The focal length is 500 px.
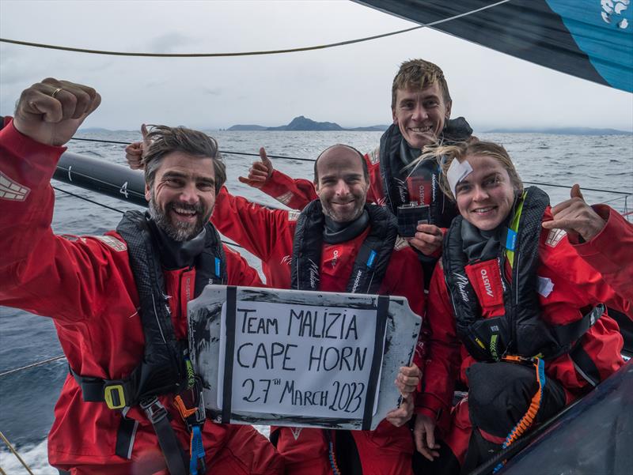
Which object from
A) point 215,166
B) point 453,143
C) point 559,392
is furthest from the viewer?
point 453,143

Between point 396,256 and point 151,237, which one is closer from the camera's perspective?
point 151,237

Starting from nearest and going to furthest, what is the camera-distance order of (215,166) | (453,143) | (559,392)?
(559,392) < (215,166) < (453,143)

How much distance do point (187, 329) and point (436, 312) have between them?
88 centimetres

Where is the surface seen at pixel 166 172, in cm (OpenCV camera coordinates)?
(-49, -21, 165)

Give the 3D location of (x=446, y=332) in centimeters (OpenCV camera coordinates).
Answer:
(47, 34, 182)

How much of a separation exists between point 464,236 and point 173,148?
1.04 meters

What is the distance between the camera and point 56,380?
9.59 feet

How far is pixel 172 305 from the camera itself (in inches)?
63.1

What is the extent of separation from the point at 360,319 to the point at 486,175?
2.18ft

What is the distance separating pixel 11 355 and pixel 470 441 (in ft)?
10.1

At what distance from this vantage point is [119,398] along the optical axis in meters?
1.45

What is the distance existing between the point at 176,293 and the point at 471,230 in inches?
40.0

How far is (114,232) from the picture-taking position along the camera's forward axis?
1.62 meters

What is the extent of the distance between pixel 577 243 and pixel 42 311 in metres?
1.38

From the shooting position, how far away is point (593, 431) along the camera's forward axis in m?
0.95

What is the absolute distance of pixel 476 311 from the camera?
169 cm

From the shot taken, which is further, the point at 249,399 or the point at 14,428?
the point at 14,428

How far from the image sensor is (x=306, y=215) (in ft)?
6.53

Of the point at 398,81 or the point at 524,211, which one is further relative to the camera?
the point at 398,81

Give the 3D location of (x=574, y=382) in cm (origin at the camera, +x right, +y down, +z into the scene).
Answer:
(81, 45, 157)

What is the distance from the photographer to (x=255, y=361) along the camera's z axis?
1.58 m

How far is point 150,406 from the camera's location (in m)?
1.50
